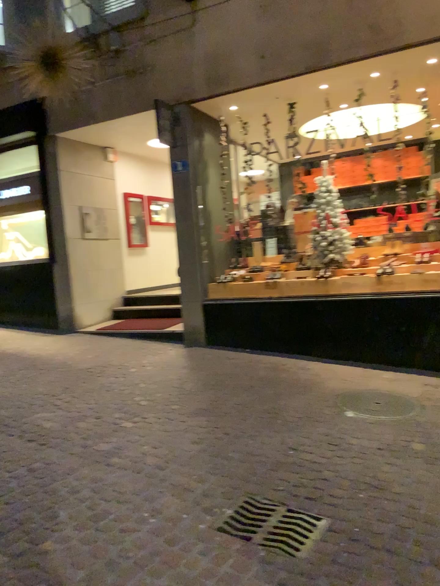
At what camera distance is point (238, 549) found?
2.28 m

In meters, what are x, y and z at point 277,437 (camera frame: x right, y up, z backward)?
(0.42, -1.08, -3.49)

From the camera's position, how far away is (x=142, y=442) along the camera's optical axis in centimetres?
342

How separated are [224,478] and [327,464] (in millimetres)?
667

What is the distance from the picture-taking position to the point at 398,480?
9.37 feet

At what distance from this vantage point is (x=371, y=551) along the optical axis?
7.38ft

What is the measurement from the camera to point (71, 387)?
462 centimetres

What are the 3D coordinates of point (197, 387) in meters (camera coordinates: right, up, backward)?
(-0.21, -0.96, -4.66)

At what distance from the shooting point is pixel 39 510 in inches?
101

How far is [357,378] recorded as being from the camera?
4.95 meters

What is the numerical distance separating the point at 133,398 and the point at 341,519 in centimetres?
231

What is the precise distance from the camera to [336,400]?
4.23 m

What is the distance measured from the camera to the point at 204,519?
8.23 ft

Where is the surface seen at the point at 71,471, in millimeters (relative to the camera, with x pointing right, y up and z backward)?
(-911, -1140, -2992)

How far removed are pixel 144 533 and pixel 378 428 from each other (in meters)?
2.00
